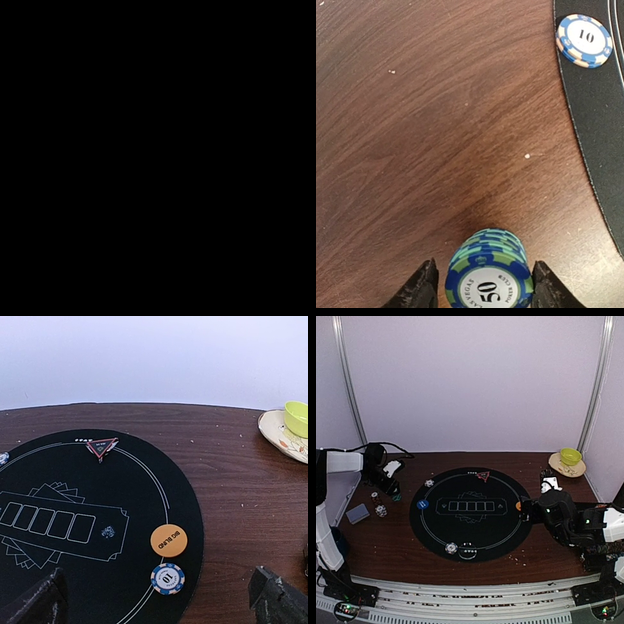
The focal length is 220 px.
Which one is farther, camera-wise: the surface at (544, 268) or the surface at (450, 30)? the surface at (450, 30)
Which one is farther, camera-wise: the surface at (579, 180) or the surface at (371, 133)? the surface at (371, 133)
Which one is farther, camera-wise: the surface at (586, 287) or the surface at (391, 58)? the surface at (391, 58)
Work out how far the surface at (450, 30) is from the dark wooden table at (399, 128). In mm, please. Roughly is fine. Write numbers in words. seventy-nine millimetres
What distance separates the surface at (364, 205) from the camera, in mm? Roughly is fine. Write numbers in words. one hundred thirty-nine millimetres
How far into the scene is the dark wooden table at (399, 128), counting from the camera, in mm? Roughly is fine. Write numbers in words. one hundred thirty-nine millimetres
